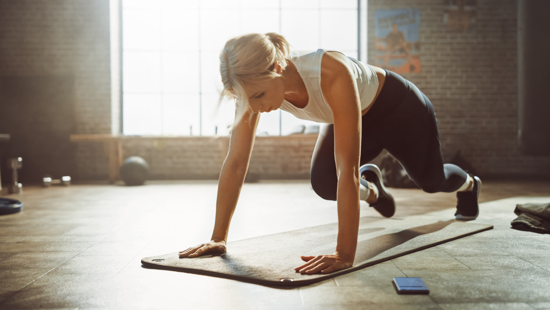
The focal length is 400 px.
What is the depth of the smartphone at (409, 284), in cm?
120.2
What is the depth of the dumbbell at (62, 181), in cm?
553.9
